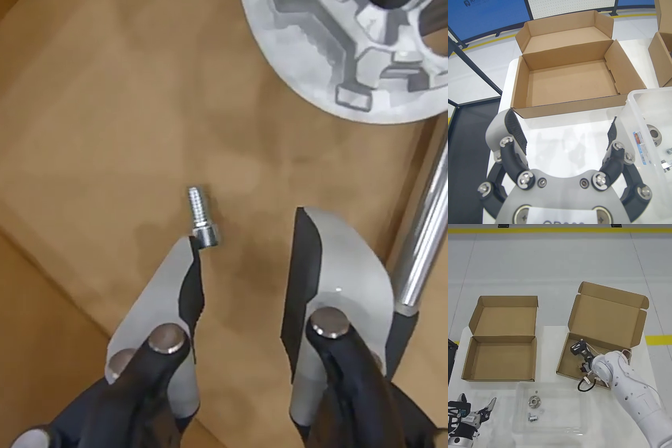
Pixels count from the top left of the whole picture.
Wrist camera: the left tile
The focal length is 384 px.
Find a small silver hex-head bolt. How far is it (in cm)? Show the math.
Pixel: (201, 216)
Endpoints: (192, 187), (207, 248)
Apparent size = sqrt((207 - 192)^2 + (248 - 187)^2) = 63 px
Actual size ≈ 2.3 cm
Depth = focal length * actual size / apparent size = 384 * 2.3 / 63 = 14.0 cm
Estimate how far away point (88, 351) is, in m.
0.155
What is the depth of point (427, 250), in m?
0.135
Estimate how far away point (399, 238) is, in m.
0.140
